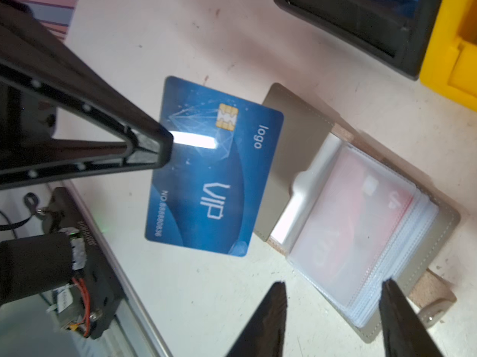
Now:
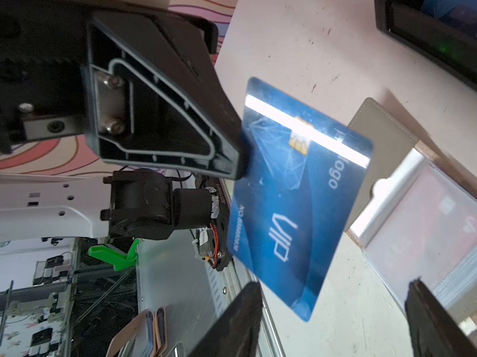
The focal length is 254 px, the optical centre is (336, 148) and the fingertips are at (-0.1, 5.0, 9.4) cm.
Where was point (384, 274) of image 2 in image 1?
[314, 277]
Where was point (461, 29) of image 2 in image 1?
out of view
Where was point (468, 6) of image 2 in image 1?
out of view
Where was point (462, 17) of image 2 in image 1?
out of view
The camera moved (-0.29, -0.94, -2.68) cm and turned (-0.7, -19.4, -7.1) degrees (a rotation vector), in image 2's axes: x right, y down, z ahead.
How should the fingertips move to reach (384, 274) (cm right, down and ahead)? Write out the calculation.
In image 1: (314, 277)
Lens distortion: small
Without the rotation = (314, 277) rotated by (0.7, 19.4, 7.1) degrees = (385, 277)
Shift in y = 277 − 274 = 3 px, too small to triangulate
Estimated depth ≈ 20.8 cm
Right of the camera ≈ 3.9 cm
Down from the camera ≈ 9.7 cm
Offset = (right, down, depth) − fingertips = (3.9, 9.7, 20.8) − (-0.1, 5.0, 9.4) = (4.0, 4.7, 11.4) cm
Between the fingers? no
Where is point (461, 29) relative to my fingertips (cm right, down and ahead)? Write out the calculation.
In image 1: out of view, so can't triangulate
Estimated depth ≈ 18.6 cm
Right of the camera ≈ 9.2 cm
Down from the camera ≈ -8.1 cm
Offset = (right, down, depth) − fingertips = (9.2, -8.1, 18.6) − (-0.1, 5.0, 9.4) = (9.3, -13.1, 9.2) cm
Between the fingers? no
